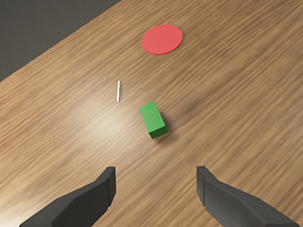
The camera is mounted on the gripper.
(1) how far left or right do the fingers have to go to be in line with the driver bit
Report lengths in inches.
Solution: 3.1 inches to the left
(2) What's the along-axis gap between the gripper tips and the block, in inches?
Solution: Roughly 5.7 inches
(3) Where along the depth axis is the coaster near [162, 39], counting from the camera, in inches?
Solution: Roughly 15.6 inches
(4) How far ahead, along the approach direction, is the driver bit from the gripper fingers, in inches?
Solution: Roughly 8.9 inches
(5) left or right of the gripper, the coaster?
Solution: Right
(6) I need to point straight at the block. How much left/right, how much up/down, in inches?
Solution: 0.1 inches to the left, 1.2 inches up
